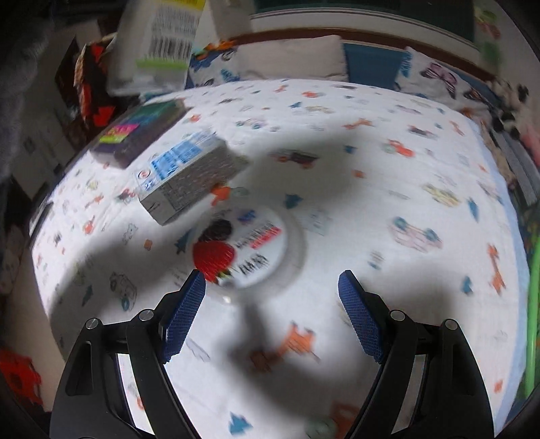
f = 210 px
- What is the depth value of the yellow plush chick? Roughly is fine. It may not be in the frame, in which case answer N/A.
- N/A
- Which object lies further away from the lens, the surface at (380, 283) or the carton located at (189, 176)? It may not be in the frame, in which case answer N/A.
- The carton located at (189, 176).
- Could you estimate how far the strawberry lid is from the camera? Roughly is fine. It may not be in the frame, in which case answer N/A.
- 146 mm.
